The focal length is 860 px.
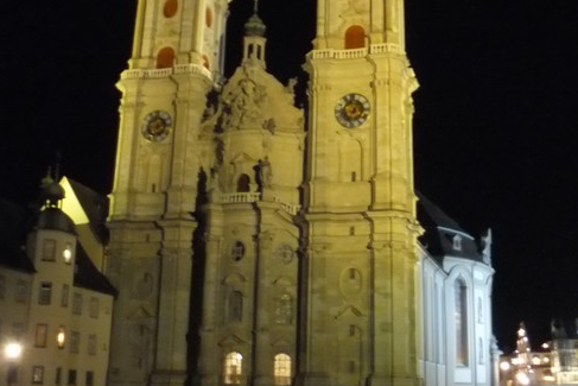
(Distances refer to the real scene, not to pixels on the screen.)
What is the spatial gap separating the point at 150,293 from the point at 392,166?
16.0 metres

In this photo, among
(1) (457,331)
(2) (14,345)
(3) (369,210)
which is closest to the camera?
(2) (14,345)

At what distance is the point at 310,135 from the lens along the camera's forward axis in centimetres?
5043

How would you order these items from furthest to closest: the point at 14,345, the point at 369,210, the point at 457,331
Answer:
the point at 457,331 > the point at 369,210 > the point at 14,345

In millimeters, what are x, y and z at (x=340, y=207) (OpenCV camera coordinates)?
(2905, 802, 48744)

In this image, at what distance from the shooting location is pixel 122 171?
53.4 metres

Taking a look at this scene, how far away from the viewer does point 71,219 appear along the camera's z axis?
55.4 m

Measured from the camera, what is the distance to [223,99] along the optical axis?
175 ft

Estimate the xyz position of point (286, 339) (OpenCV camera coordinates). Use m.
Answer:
(-0.11, 8.05, 48.02)

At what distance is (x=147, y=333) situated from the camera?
50.6m

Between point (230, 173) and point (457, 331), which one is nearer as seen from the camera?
point (230, 173)

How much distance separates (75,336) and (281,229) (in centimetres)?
1317

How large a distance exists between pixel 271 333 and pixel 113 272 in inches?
420

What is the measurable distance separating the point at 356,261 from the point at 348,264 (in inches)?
19.4

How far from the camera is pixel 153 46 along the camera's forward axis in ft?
184

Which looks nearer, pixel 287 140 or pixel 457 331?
pixel 287 140

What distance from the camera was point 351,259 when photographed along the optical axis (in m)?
47.9

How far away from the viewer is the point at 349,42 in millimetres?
52266

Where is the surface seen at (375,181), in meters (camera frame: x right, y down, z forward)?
(4.87, -0.67, 48.00)

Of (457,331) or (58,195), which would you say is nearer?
(58,195)

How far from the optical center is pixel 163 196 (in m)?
52.1

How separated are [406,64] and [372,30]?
294cm

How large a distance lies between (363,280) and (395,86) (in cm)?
1148
